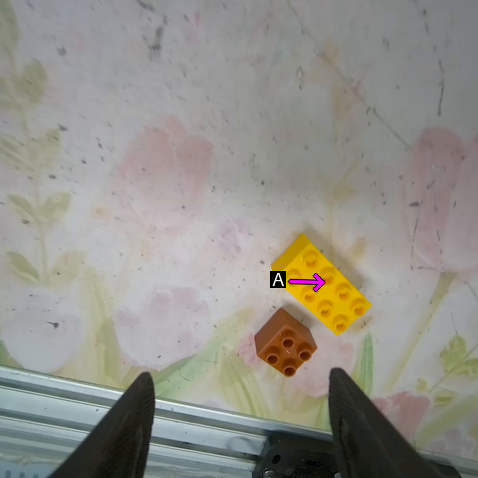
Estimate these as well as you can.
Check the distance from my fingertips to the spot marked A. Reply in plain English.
Measured at the fingertips, my distance to the spot marked A is 9.7 cm.

